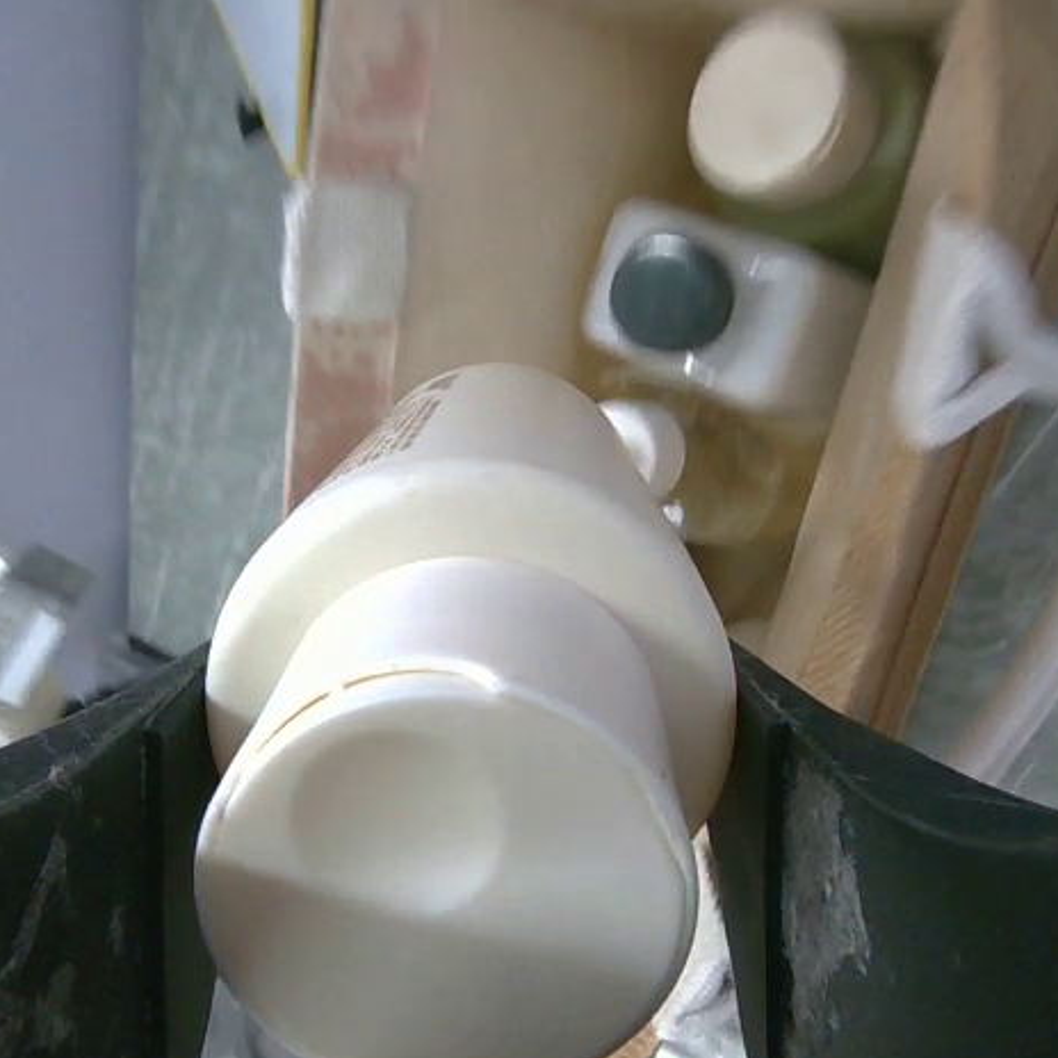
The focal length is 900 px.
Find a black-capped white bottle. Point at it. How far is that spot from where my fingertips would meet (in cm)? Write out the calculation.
Where the fingertips would meet: pixel (502, 640), depth ≈ 14.9 cm
Black-capped white bottle: pixel (733, 295), depth ≈ 25.9 cm
Ahead = object depth - fingertip depth = 25.9 - 14.9 = 11.0 cm
Right of the fingertips ≈ 6.4 cm
Down from the fingertips ≈ -8.7 cm
Straight-line distance = √(ahead² + right² + down²) = √(11.0² + 6.4² + (-8.7)²) = 15.4 cm
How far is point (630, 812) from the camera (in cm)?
8.2
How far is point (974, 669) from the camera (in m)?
0.385
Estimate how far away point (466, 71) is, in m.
0.267
